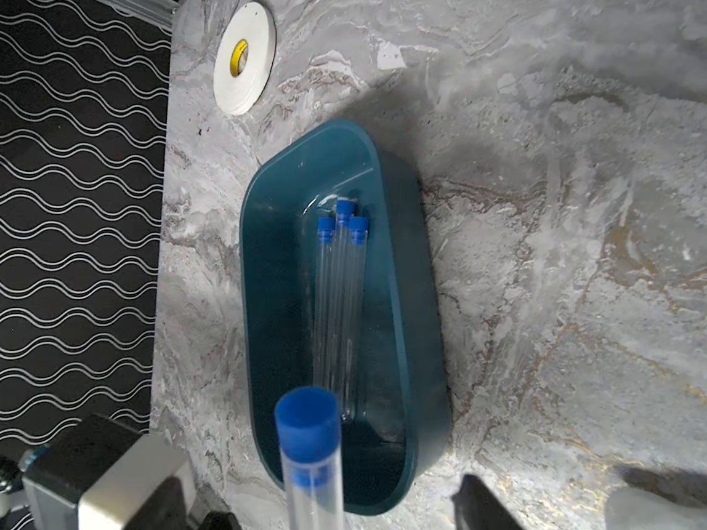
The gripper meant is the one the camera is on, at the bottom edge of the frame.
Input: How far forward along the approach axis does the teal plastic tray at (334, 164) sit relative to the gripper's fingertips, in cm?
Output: 28.1 centimeters
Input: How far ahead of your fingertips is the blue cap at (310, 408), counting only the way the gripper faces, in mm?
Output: 11 millimeters
